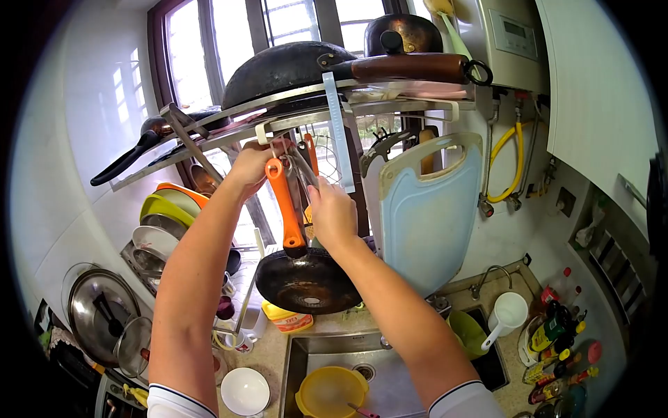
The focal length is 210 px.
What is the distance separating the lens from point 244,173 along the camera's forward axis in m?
0.31

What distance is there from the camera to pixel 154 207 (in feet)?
1.31

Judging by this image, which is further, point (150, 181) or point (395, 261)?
point (150, 181)

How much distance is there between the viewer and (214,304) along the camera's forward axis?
0.23 meters

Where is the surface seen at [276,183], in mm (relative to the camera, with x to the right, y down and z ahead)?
(-95, -34, 321)

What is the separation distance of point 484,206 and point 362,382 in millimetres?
762

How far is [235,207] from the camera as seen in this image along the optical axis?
307 mm

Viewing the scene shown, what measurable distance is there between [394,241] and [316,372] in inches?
28.95

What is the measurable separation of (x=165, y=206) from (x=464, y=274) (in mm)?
1025

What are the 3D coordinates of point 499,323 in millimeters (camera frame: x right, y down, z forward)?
(545, 397, 482)

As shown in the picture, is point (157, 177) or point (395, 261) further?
point (157, 177)

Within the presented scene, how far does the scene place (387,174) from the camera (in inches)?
10.12

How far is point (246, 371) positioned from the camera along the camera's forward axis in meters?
0.53

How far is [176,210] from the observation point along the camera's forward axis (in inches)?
16.15

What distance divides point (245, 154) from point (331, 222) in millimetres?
183

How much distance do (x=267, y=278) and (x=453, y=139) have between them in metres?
0.43

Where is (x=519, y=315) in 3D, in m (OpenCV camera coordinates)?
(0.661, 0.398, 0.485)

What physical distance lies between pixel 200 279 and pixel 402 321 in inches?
10.73

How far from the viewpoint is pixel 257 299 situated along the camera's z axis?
2.845 ft

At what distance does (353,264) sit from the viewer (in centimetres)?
31.6
